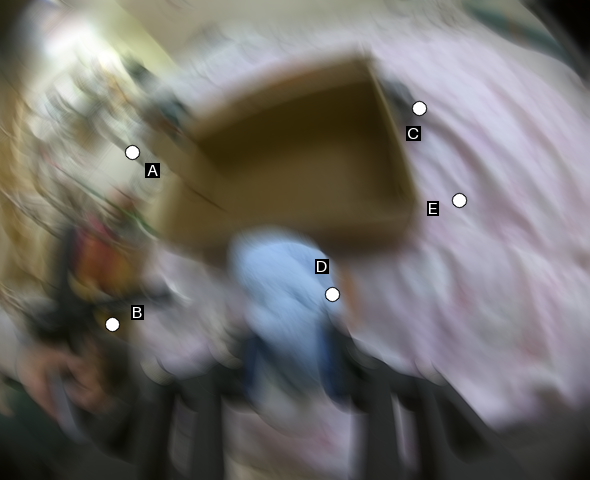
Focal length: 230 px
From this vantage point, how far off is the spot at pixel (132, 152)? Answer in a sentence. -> Looking through the camera, the spot at pixel (132, 152) is about 204.4 centimetres away.
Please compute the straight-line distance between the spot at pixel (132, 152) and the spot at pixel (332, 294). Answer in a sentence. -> The distance of the spot at pixel (132, 152) from the spot at pixel (332, 294) is about 305.1 centimetres.
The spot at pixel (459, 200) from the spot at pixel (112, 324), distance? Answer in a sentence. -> As the crow flies, the spot at pixel (459, 200) to the spot at pixel (112, 324) is 180.0 centimetres.
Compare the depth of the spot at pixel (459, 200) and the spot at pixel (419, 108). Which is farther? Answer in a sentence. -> Depth comparison of the spot at pixel (459, 200) and the spot at pixel (419, 108): the farther is the spot at pixel (419, 108).
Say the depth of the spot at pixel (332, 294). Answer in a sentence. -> The depth at the spot at pixel (332, 294) is 11.6 centimetres.
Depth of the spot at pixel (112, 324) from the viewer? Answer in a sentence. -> The distance from the camera to the spot at pixel (112, 324) comes out to 114.1 centimetres.
